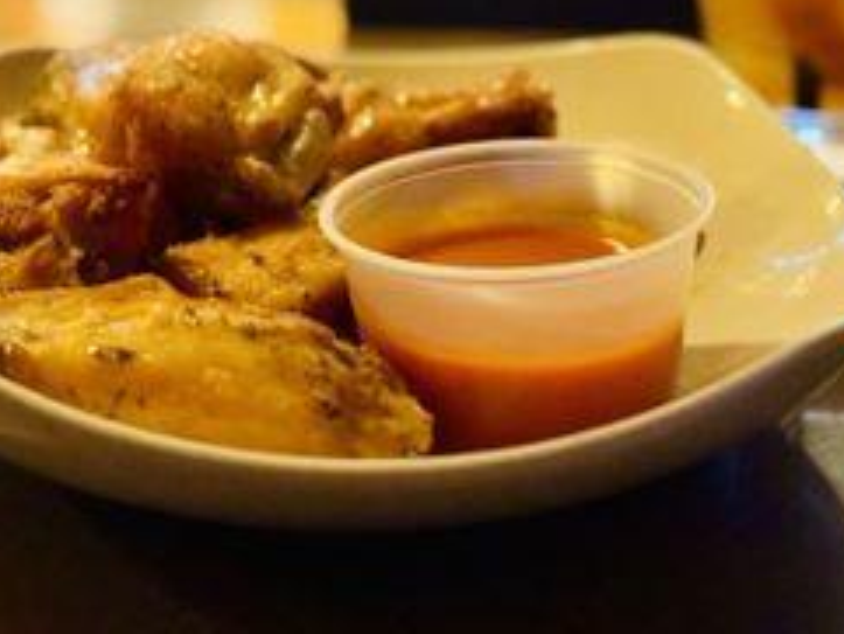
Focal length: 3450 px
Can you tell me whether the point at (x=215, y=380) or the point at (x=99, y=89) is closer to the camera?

The point at (x=215, y=380)

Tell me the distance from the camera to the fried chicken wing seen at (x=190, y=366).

60 cm

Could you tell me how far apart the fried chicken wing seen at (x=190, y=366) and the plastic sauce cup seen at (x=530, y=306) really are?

6 cm

